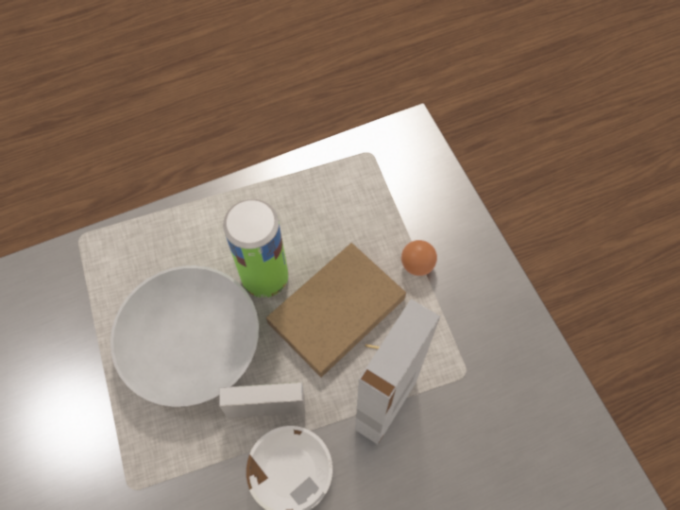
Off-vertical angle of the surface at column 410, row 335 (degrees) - 90 degrees
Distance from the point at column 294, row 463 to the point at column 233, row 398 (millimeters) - 92mm
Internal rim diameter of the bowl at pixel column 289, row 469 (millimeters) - 77mm
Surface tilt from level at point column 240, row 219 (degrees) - 0 degrees
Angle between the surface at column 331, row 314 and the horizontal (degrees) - 0 degrees
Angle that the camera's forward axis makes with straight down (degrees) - 25 degrees
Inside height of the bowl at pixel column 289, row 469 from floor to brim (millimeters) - 17mm
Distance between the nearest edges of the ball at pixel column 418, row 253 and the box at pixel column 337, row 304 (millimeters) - 20mm
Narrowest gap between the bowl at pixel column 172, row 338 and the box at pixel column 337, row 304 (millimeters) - 14mm
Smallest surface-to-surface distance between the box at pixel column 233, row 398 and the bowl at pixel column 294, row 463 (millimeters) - 16mm
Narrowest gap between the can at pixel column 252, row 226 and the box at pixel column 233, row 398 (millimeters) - 110mm
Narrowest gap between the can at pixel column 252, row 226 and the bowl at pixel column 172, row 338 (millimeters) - 5mm
